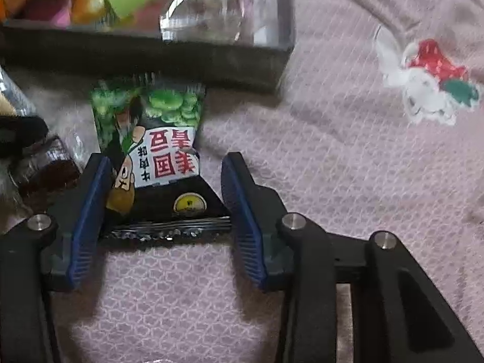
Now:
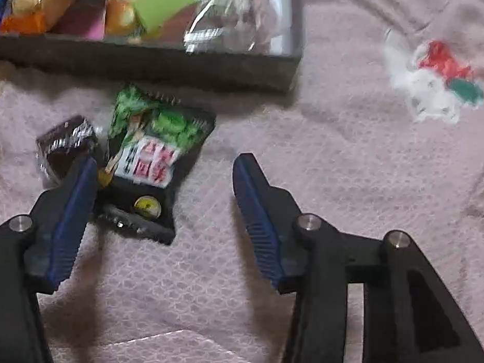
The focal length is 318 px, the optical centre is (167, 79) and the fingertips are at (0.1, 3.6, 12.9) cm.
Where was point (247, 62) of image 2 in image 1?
[232, 55]
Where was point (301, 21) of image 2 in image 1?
[290, 12]
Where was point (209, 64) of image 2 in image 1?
[189, 57]
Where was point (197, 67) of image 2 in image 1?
[175, 60]
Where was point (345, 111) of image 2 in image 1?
[339, 112]
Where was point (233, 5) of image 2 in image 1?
out of view
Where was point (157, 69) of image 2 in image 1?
[131, 63]
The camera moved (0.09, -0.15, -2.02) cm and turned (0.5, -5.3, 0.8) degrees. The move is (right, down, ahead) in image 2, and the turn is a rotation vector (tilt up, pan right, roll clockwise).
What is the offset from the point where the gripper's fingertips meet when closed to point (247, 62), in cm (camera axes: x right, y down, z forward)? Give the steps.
Same point in image 1: (232, 55)
Lens distortion: too large to triangulate
Depth ≈ 14.8 cm
Right of the camera = (x − centre x) × depth ÷ focal length = (247 − 167) × 14.8 ÷ 318 = 3.7 cm
Down from the camera = (y − centre y) × depth ÷ focal length = (62 − 79) × 14.8 ÷ 318 = -0.8 cm
From the fingertips = (right, down, depth) − fingertips = (3.7, -0.8, 14.8) − (0.1, 3.6, 12.9) = (3.6, -4.4, 1.9) cm
Would closing now pinch that exact spot? no
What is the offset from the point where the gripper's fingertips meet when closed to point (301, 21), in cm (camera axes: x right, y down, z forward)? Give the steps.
Same point in image 1: (290, 12)
Lens distortion: too large to triangulate
Depth ≈ 15.1 cm
Right of the camera ≈ 6.9 cm
Down from the camera ≈ -3.0 cm
From the fingertips = (right, down, depth) − fingertips = (6.9, -3.0, 15.1) − (0.1, 3.6, 12.9) = (6.8, -6.6, 2.2) cm
Would closing now pinch that exact spot? no
